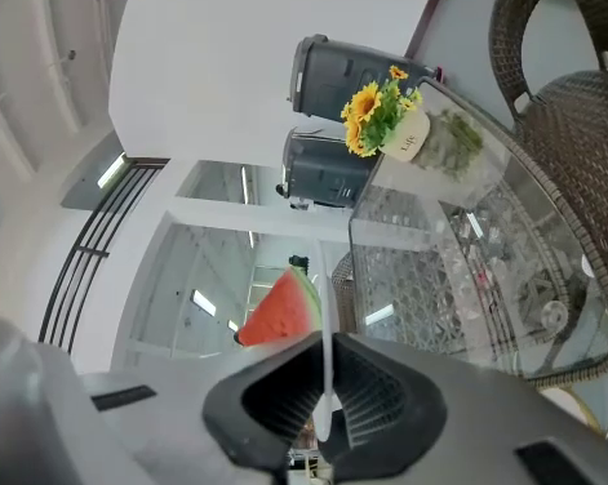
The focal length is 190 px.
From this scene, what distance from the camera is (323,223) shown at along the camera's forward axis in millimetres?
2026

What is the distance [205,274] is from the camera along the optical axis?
3543 mm

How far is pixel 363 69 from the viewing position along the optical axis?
921 mm

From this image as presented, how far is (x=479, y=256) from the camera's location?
0.197 meters

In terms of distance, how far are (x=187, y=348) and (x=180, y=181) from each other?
2.392 metres

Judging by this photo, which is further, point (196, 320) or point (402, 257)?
point (196, 320)

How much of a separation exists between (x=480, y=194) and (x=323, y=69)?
1276mm

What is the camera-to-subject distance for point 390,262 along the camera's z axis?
439 millimetres

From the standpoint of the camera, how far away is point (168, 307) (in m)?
2.340

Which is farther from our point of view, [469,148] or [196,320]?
[196,320]

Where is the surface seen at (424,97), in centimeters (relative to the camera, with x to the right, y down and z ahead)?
(25.6, -32.1, 31.4)

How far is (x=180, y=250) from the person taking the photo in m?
2.663

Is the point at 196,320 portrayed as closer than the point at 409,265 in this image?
No

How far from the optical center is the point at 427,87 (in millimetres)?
296

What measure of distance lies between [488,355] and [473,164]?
0.263 m

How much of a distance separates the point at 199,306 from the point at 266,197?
12.161 feet

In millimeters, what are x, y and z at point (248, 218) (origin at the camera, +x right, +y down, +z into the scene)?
(-566, -238, 1964)

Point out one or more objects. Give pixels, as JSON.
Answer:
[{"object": "watermelon slice", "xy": [283, 312]}]
